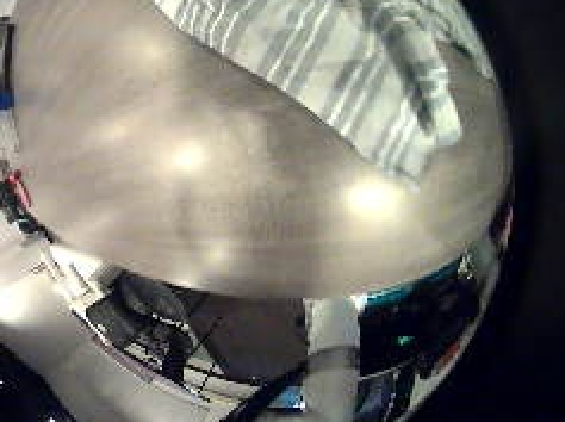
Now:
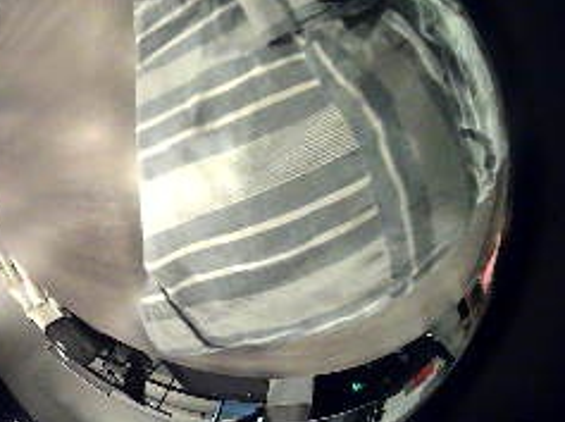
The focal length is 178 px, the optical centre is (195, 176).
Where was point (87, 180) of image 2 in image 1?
[127, 89]
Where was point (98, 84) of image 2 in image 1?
[133, 24]
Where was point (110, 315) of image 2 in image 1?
[146, 237]
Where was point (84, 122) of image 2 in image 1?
[124, 50]
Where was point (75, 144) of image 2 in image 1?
[117, 68]
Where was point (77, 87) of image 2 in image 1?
[117, 31]
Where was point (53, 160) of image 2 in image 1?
[99, 90]
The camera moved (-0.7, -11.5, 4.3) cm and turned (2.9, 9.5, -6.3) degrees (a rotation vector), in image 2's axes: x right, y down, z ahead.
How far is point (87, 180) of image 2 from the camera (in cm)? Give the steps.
In image 1: (127, 89)
Lens distortion: too large to triangulate
Depth by eye ≈ 15.1 cm
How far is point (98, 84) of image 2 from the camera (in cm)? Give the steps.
In image 1: (133, 24)
Lens distortion: too large to triangulate
Depth by eye ≈ 12.3 cm
